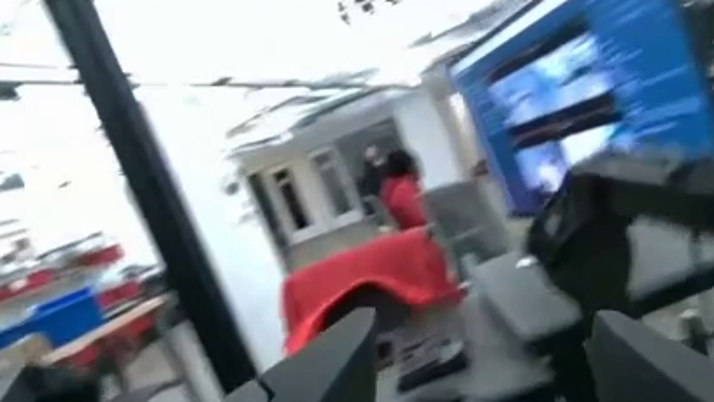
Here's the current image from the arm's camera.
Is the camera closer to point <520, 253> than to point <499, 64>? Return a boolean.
False
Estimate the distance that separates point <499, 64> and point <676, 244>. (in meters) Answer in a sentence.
The distance is about 0.53 m.
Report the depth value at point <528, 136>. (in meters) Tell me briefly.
Maybe 1.21 m.
